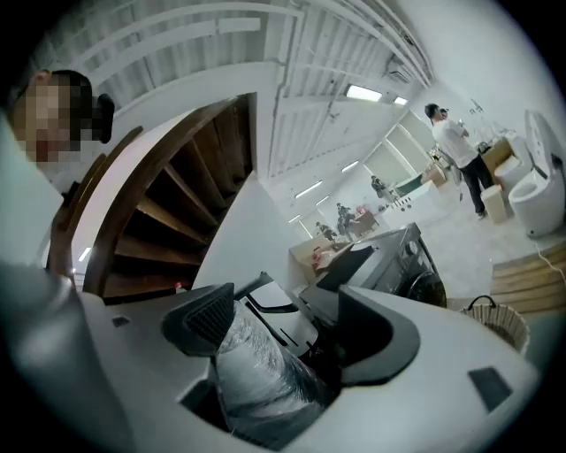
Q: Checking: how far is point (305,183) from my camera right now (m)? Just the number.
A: 4.391
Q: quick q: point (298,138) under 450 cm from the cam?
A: yes
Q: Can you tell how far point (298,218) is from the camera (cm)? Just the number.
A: 650.7
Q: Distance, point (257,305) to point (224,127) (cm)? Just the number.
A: 165.9
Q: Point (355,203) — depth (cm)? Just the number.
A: 610.5
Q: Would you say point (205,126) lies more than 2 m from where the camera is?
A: no
